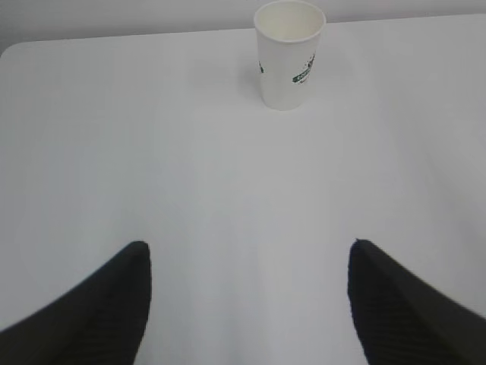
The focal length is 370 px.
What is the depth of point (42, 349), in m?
0.07
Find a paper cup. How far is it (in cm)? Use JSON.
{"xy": [289, 26], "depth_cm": 48.6}
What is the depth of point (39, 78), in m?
0.56
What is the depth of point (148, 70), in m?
0.57
